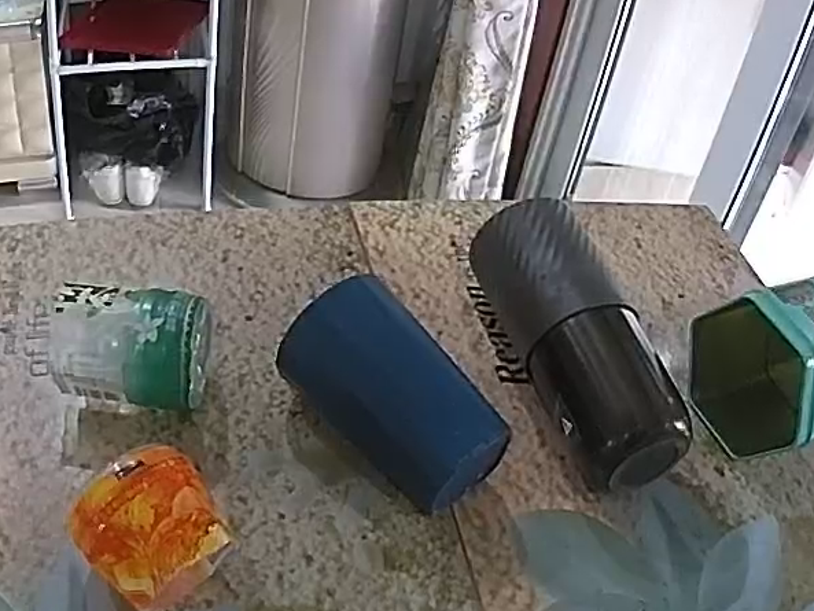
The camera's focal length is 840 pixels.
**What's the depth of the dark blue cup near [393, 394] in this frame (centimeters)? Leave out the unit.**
43.5

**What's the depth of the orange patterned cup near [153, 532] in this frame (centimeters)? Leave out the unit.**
36.5

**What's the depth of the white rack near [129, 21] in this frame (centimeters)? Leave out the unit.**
171.8

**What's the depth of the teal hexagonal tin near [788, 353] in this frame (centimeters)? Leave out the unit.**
43.6

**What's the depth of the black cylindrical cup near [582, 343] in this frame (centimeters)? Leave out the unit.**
46.5

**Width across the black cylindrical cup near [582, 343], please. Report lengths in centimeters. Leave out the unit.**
7.9

